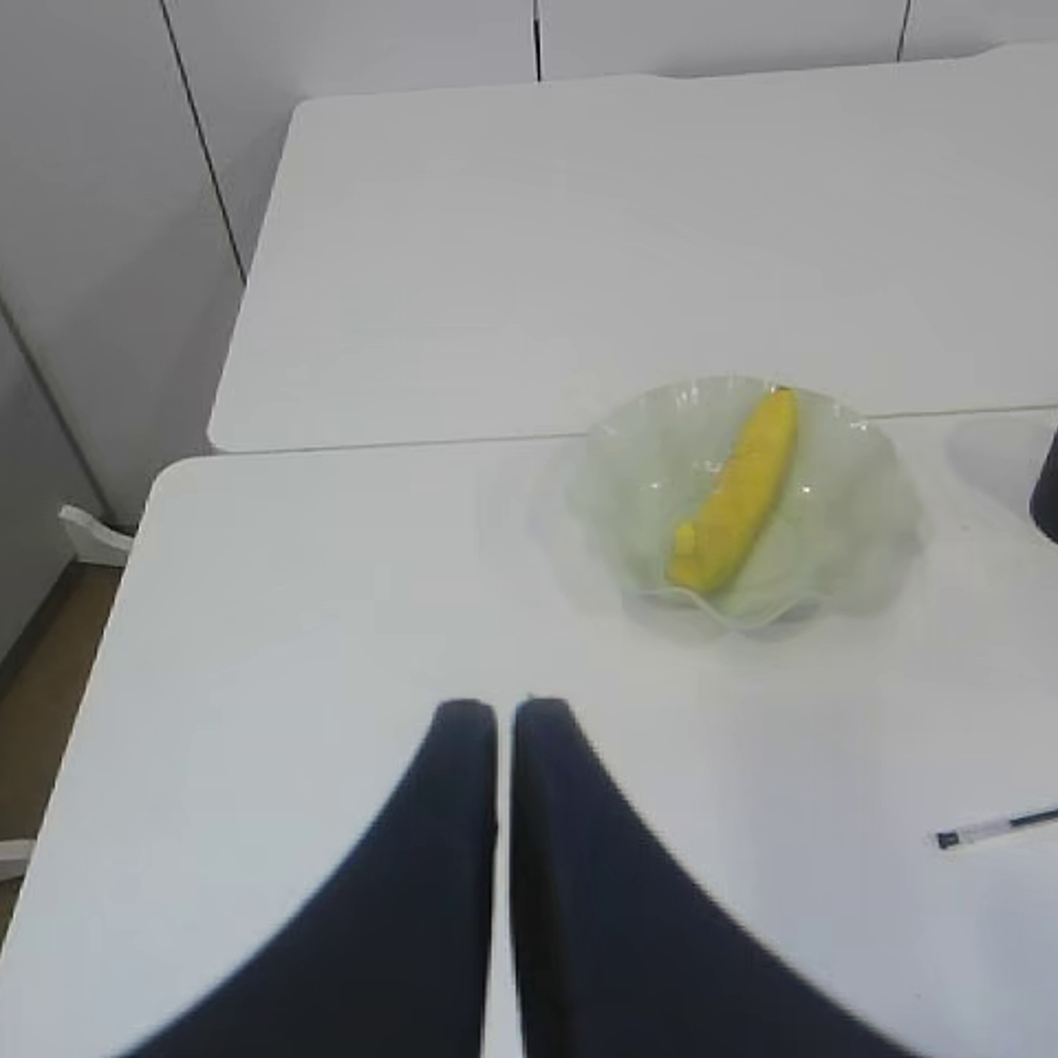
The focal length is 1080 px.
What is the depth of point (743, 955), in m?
0.07
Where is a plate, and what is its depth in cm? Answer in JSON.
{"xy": [836, 541], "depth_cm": 70.7}
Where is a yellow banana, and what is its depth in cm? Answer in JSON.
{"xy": [713, 545], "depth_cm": 66.6}
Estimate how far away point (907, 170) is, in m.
1.03
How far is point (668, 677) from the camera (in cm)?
66.4
